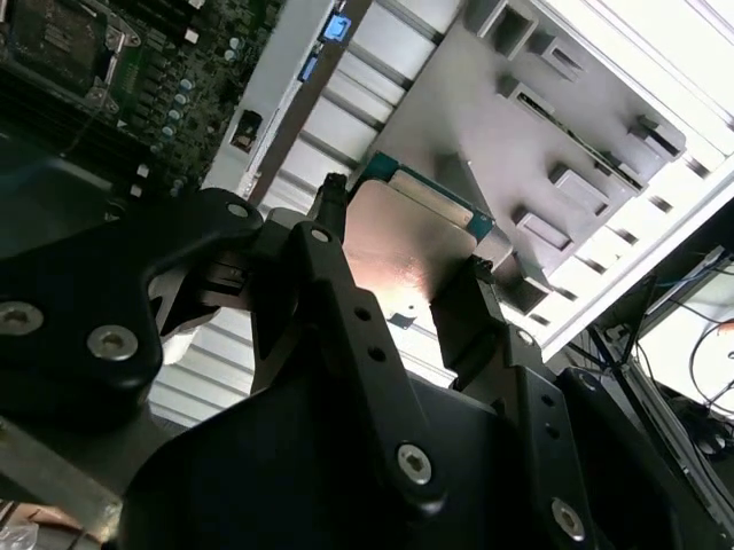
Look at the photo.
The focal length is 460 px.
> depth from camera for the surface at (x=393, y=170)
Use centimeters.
13.3 centimeters
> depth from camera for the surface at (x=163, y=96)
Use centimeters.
34.6 centimeters
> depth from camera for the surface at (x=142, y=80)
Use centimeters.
34.0 centimeters
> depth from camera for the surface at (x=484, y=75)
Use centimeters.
34.9 centimeters
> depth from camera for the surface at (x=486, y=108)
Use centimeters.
36.2 centimeters
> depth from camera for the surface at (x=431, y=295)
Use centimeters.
15.4 centimeters
